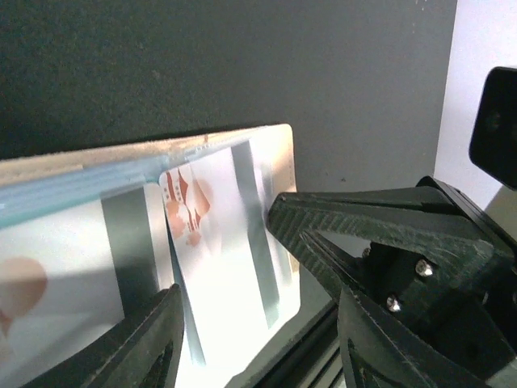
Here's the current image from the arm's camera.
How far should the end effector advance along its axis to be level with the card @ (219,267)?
Approx. 2.3 centimeters.
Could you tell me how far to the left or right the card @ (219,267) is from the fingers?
Maybe 1.6 centimeters to the left.
